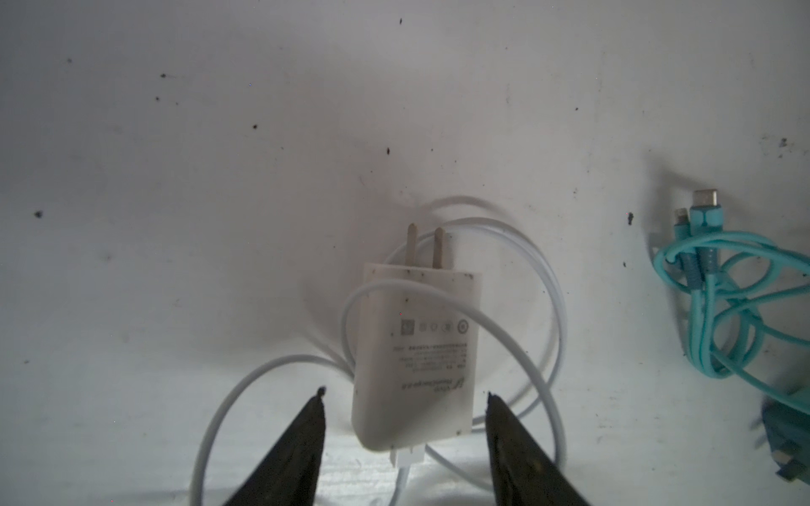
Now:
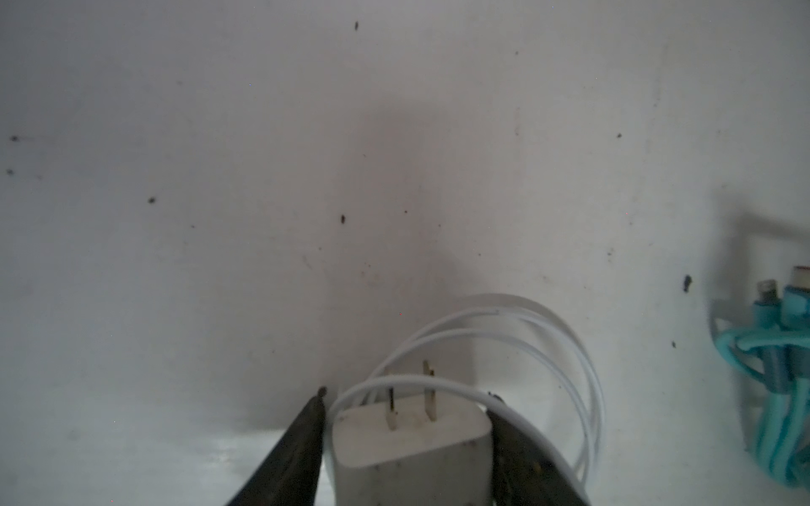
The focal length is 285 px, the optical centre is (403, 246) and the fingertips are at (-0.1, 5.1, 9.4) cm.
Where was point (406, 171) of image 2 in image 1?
[432, 121]
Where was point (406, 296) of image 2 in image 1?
[431, 211]
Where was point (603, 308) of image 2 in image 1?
[572, 232]
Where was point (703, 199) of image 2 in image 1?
[636, 157]
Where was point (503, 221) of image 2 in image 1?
[499, 162]
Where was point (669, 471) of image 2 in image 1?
[628, 367]
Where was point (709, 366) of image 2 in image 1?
[650, 284]
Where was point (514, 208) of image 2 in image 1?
[506, 154]
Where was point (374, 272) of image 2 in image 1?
[409, 192]
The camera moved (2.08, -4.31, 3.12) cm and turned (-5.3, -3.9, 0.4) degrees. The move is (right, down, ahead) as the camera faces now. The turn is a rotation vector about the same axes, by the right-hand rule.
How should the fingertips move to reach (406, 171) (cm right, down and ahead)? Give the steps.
Same point in image 1: (432, 121)
Lens distortion: small, but non-square pixels can throw off triangulation
Depth by eye ≈ 9.3 cm
Right of the camera ≈ 0.1 cm
Down from the camera ≈ -2.3 cm
From the fingertips = (right, down, depth) - fingertips = (0.1, -2.3, 9.3) - (-0.1, 5.1, 9.4) = (0.2, -7.4, -0.1) cm
Would the fingertips close on that exact spot? no
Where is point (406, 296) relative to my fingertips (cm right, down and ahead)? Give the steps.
Same point in image 1: (431, 211)
Lens distortion: small
Corrected for the turn = (431, 211) rotated by (5.3, 3.9, -0.4) degrees = (451, 183)
Disparity in y = 183 - 296 = -113 px
Pixels from centre = 183 - 246 = -63 px
Depth = (focal length * move down - pixels from centre * move ahead) / disparity = (285 * (-4.31) - (-63) * 3.12) / (-113) = (-1228.35 - (-196.56)) / (-113) = -1031.79 / (-113) = 9.1 cm
Right of the camera = (x - centre x) * depth / focal length = (406 - 403) * 9.1 / 285 = 0.1 cm
Down from the camera = (y - centre y) * depth / focal length = (296 - 246) * 9.1 / 285 = 1.6 cm
From the fingertips = (right, down, depth) - fingertips = (0.1, 1.6, 9.1) - (-0.1, 5.1, 9.4) = (0.2, -3.5, -0.3) cm
Would the fingertips close on that exact spot? no
